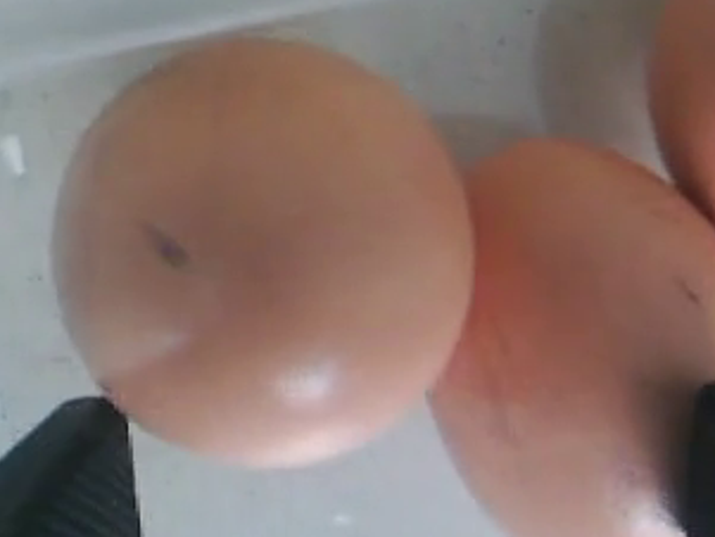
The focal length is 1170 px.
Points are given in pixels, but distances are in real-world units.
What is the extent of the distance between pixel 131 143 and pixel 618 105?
79 mm

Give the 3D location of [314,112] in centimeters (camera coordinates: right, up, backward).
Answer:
(-0.4, 1.5, -11.5)

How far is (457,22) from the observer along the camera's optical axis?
0.160m

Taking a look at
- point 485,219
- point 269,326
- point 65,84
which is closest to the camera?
point 269,326

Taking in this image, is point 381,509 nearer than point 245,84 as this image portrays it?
No

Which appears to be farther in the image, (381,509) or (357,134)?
(381,509)

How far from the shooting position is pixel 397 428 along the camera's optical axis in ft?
0.556

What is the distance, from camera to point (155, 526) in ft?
0.548

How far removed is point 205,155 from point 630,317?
0.154 ft

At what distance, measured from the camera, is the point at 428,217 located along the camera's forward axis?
4.58 inches

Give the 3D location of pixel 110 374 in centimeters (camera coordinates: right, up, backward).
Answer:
(-2.4, -1.0, -11.8)

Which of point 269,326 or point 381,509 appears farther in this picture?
point 381,509

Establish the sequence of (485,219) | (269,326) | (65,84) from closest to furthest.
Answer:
(269,326), (485,219), (65,84)

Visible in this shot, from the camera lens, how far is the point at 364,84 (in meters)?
0.121

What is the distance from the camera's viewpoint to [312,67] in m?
0.120

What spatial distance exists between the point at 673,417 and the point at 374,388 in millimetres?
31

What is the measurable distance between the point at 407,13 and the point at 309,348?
6.5 centimetres

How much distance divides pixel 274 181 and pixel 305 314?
1.3cm

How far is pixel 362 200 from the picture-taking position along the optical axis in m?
0.112

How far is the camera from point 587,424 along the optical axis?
121mm

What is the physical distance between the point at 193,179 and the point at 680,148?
0.060 m

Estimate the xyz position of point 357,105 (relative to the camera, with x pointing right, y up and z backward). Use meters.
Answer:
(0.000, 0.017, -0.118)

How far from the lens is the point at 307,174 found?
0.366 ft
